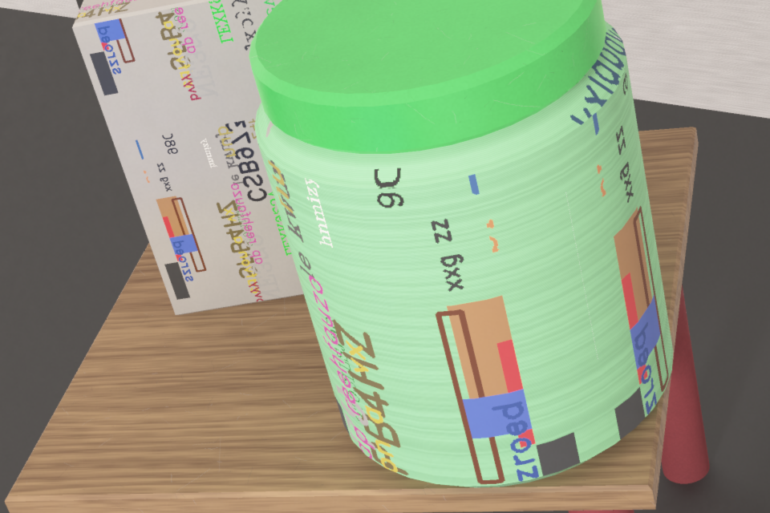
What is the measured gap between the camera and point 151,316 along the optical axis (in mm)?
504

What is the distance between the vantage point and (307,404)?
1.479ft

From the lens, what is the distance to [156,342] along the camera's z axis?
0.491 m

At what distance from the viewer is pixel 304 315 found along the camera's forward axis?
0.486 meters

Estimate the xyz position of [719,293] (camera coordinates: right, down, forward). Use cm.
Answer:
(13.3, 1.5, 66.5)

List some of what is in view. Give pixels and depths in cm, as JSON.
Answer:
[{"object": "jar", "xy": [467, 228], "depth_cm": 35.8}]

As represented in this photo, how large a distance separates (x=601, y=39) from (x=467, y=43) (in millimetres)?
32

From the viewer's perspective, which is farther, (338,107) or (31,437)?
(31,437)

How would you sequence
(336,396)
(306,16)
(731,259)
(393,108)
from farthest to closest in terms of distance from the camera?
(731,259), (336,396), (306,16), (393,108)

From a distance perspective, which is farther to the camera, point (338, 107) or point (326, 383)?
point (326, 383)

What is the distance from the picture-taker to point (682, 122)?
2.557ft

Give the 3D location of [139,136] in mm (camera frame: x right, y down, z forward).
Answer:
(-68, -33, 466)

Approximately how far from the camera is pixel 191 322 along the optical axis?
1.627 ft

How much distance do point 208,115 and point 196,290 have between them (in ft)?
0.195

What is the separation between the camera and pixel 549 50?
1.149 ft

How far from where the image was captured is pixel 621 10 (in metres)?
2.618

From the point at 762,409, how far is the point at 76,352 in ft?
0.986

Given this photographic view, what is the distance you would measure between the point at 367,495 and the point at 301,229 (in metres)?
0.077
